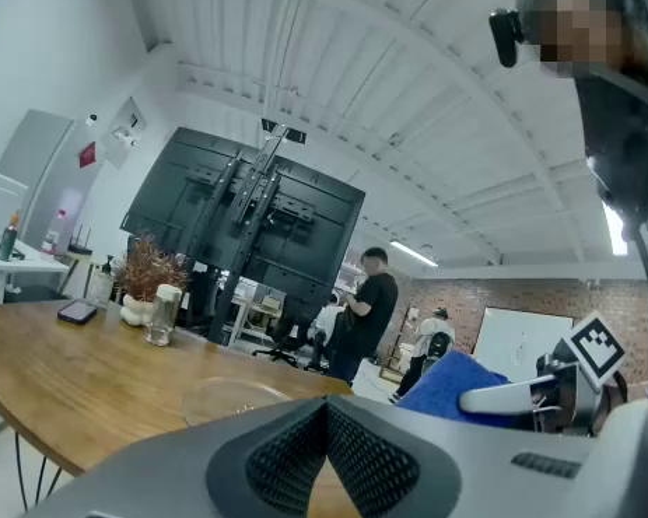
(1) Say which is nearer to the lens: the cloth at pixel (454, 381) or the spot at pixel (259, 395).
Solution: The cloth at pixel (454, 381)
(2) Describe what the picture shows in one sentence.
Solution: A gripper's view of a bright workspace with a wooden table, the back of a large screen on a stand, a blue cloth, and several people in the room.
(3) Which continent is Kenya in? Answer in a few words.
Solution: Africa
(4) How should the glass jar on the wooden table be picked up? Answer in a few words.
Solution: Gently by its sides, keeping it upright.
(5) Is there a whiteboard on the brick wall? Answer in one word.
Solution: Yes
